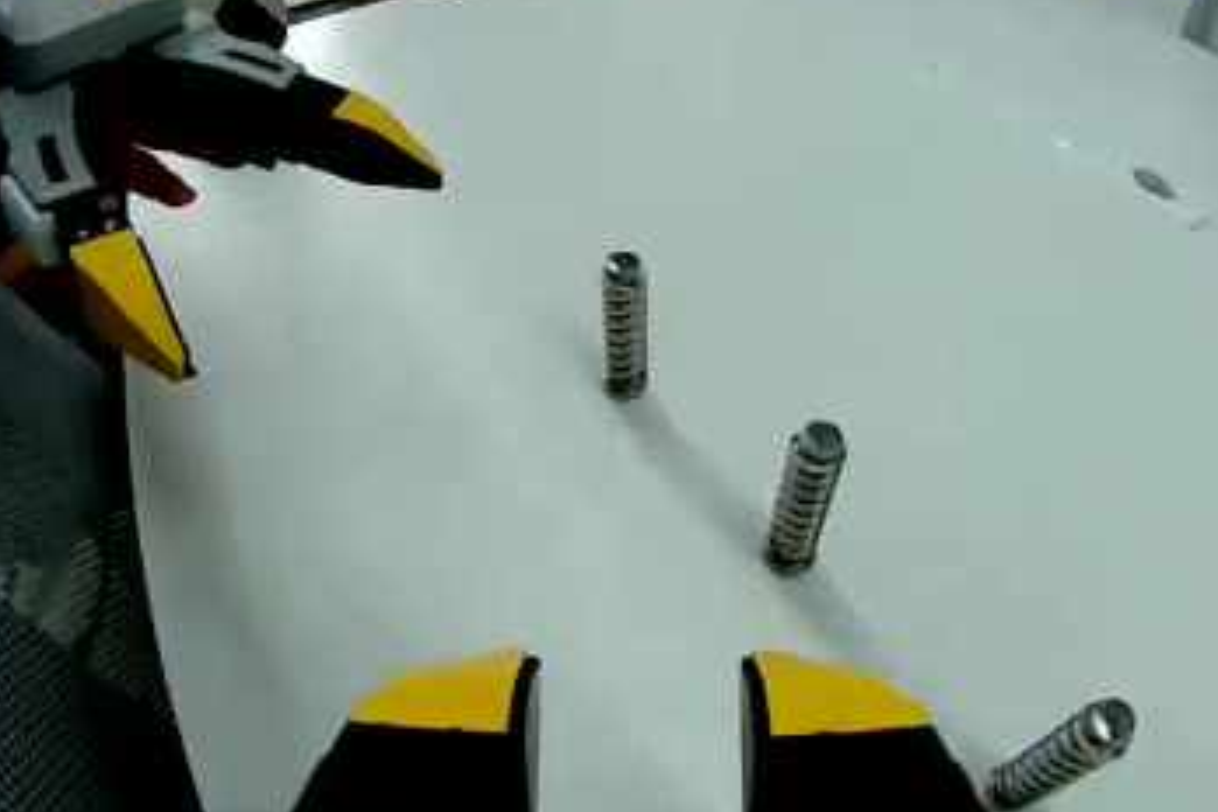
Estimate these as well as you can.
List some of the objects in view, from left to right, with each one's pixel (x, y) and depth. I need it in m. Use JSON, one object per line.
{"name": "metal spring", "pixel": [624, 278], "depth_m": 0.240}
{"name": "metal spring", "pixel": [817, 456], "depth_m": 0.182}

